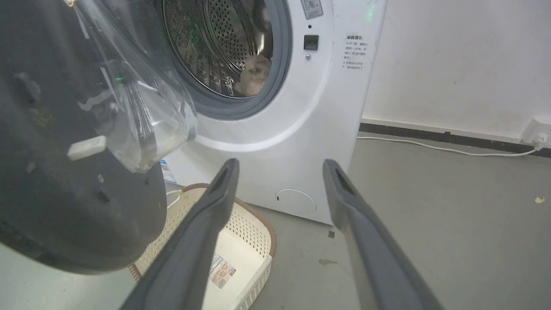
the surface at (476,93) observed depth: 28.5 inches
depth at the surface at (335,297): 18.6 inches
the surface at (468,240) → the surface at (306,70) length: 25.1 inches
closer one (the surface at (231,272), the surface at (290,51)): The surface at (290,51)
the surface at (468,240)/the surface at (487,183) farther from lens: The surface at (487,183)
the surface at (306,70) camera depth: 14.2 inches
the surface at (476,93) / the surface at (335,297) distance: 33.1 inches
